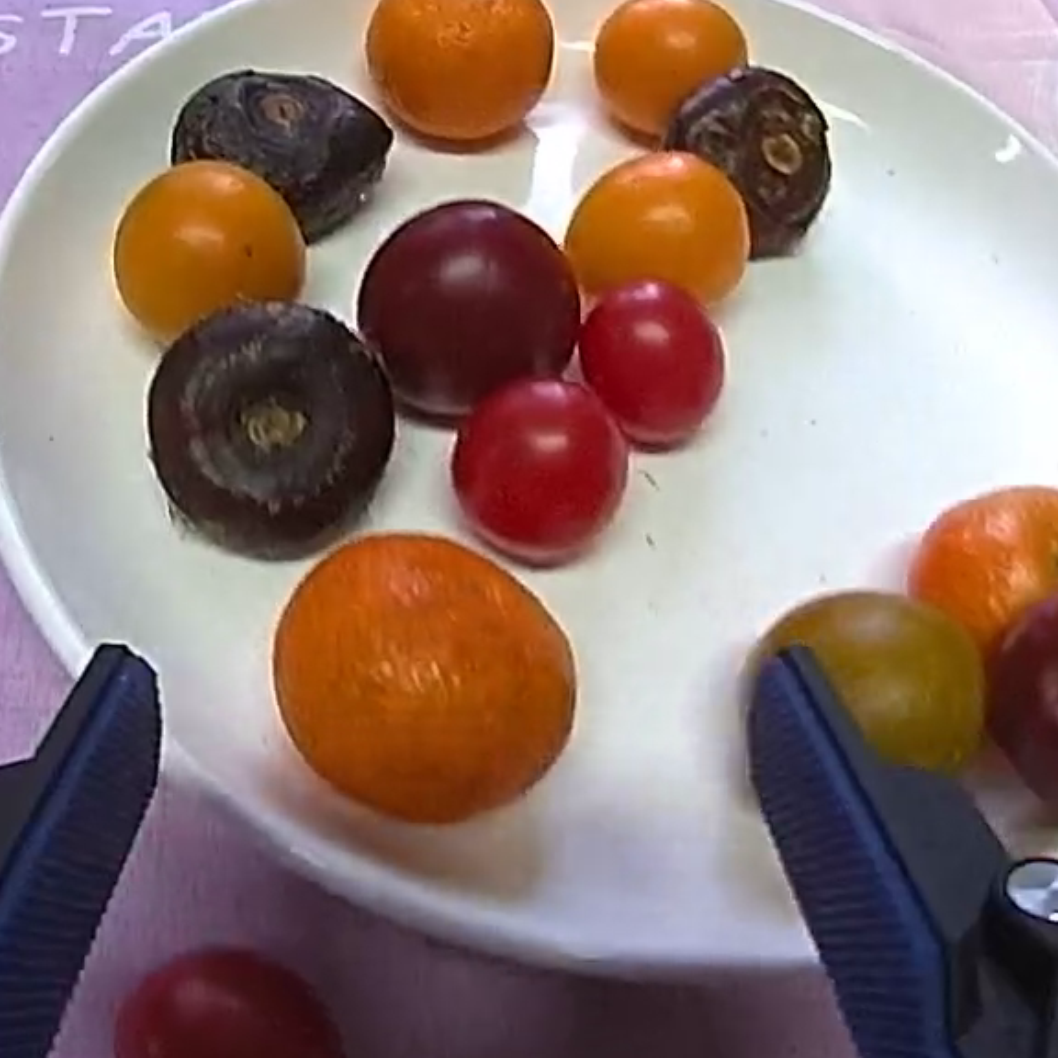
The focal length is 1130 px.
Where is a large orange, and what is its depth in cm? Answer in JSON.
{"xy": [423, 676], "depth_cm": 14.6}
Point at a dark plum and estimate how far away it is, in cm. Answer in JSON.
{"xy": [469, 309], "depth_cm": 19.7}
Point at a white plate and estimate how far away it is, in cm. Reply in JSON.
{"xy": [983, 355], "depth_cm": 24.6}
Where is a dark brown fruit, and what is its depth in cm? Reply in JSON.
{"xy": [270, 428], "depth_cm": 18.8}
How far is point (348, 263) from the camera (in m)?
0.244
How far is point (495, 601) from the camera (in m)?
0.155
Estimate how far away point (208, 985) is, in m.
0.133
